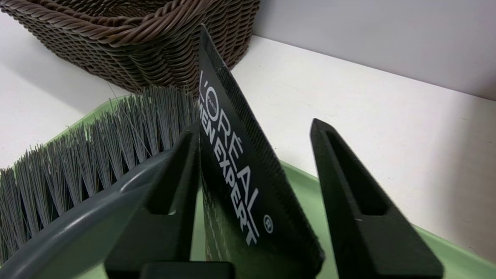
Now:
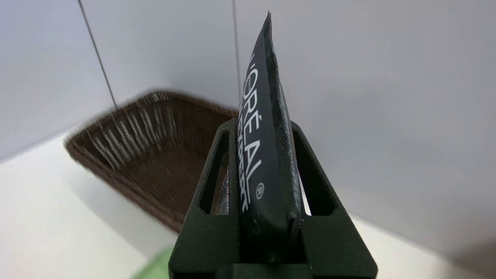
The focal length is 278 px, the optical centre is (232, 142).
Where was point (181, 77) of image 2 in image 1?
out of view
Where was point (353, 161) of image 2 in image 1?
out of view
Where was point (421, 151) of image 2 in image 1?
out of view
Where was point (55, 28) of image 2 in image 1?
out of view
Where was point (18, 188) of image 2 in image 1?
out of view
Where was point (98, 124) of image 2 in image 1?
out of view
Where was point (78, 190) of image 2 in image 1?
[7, 60]
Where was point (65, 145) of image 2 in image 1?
out of view
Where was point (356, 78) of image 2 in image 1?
out of view
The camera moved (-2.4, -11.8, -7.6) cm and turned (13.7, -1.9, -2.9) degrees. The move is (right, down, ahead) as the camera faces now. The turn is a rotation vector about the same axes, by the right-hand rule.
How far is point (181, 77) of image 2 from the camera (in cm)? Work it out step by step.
Same point in image 1: out of view, so can't triangulate
Depth by eye: about 51.3 cm
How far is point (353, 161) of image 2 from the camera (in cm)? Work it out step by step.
Same point in image 1: out of view, so can't triangulate
Depth by eye: about 36.1 cm
